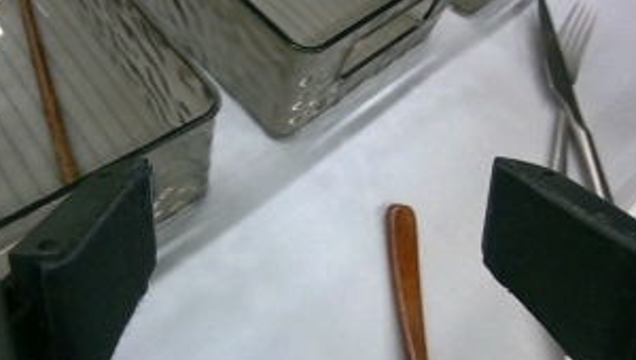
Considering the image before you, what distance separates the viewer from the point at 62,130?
0.749 ft

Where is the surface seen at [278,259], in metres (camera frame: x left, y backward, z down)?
(0.020, -0.230, 0.039)

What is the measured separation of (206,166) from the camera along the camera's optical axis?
0.206 metres

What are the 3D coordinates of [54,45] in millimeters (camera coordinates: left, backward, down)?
(154, -252, -78)

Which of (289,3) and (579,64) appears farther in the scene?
(579,64)

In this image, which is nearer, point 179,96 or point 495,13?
point 179,96

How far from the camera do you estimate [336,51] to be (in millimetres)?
210

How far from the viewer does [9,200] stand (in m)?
0.209

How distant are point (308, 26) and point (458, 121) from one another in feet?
0.379

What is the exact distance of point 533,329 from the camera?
0.245 metres

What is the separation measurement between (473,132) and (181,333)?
0.207m

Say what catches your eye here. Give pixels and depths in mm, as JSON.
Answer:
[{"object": "wooden spoon", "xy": [408, 297], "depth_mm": 231}]

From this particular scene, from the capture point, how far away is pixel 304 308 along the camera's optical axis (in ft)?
0.729

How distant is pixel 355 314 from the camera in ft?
0.744

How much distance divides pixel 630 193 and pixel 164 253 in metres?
0.280

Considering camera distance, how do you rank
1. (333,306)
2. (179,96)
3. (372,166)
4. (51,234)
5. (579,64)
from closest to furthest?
(51,234) → (179,96) → (333,306) → (372,166) → (579,64)

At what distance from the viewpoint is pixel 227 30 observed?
224mm

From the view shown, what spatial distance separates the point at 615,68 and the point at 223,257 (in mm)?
319
